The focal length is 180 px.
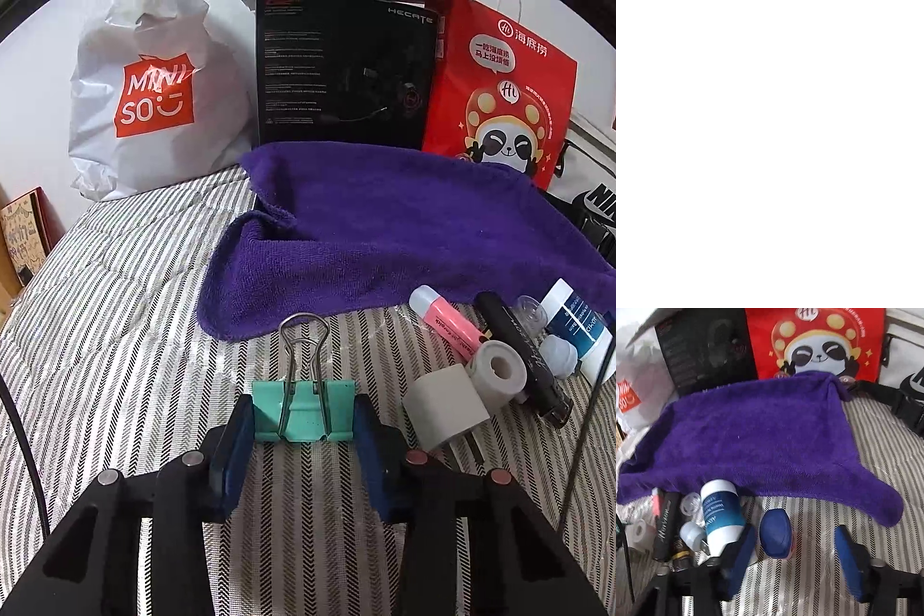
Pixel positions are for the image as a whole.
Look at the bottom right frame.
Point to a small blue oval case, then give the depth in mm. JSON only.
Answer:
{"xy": [776, 533], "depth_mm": 113}

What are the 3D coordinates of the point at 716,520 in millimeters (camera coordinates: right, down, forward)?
(-43, 44, 128)

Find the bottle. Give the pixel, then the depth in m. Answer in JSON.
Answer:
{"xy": [721, 514], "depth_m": 0.131}

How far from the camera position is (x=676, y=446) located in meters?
0.268

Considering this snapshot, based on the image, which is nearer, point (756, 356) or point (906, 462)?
point (906, 462)

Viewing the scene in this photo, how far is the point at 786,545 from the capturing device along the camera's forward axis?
0.352 feet

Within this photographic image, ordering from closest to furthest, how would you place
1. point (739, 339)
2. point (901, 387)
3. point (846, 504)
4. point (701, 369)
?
point (846, 504) < point (901, 387) < point (739, 339) < point (701, 369)

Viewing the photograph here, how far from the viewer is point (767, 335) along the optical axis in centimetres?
24.8

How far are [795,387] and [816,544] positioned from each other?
24.3cm

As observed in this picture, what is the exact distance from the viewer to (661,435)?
0.962 feet

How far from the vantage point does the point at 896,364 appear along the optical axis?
0.213 meters

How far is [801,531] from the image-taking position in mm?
141

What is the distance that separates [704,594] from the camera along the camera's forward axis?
0.168 feet

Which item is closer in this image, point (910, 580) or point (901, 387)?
point (910, 580)

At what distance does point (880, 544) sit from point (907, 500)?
5.8cm

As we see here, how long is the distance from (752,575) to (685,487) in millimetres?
114

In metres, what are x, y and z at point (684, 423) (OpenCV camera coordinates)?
(-0.170, -0.077, 0.312)

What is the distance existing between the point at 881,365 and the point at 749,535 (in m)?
0.340

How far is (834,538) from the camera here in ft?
0.425
